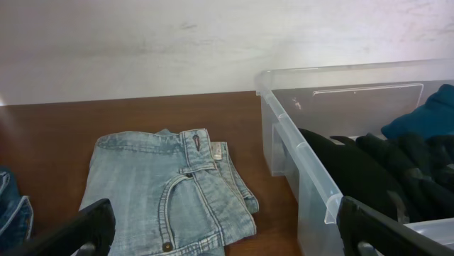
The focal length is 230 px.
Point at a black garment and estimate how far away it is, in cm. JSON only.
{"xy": [364, 181], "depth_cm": 24.3}
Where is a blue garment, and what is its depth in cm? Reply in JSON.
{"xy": [429, 121], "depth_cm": 34.3}
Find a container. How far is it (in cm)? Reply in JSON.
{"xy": [342, 99], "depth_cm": 37.7}
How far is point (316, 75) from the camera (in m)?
0.35
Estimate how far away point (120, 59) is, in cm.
55.9
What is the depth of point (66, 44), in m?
0.53
